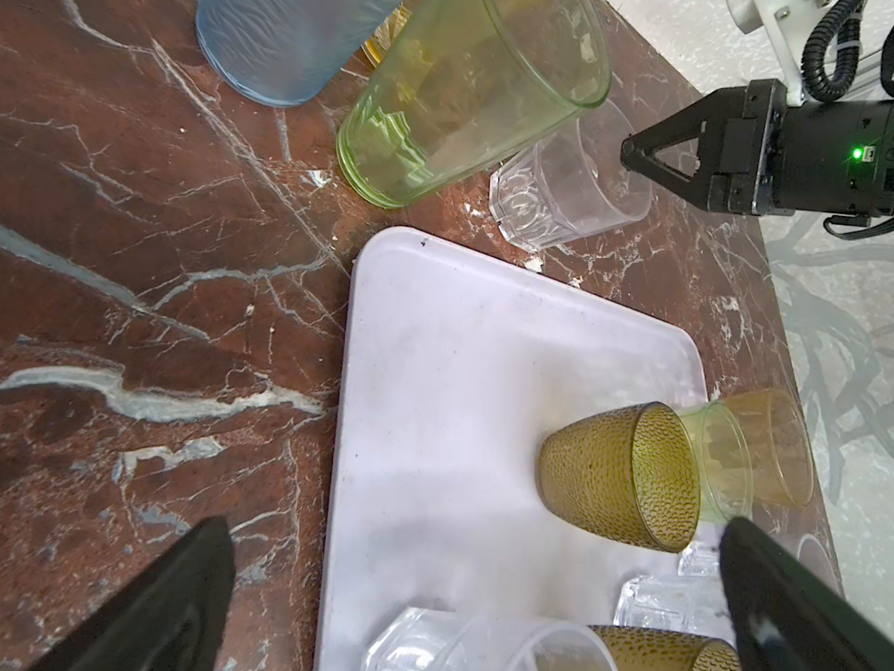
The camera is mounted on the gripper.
Hey, can you tell me whether the tall green tumbler at column 495, row 63 is closer to the camera or farther from it than the tray at column 486, row 353?
closer

Toward the tray at column 486, row 353 in the image: is the tall green tumbler at column 495, row 63 moved up or down?
down

